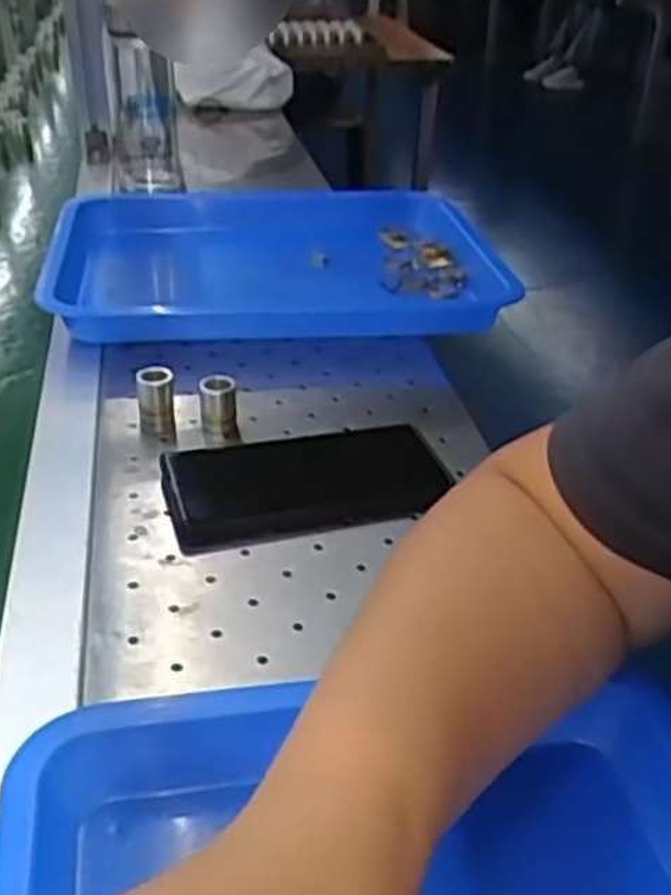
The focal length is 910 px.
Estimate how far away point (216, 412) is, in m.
0.576
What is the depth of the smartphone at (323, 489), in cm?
54.1
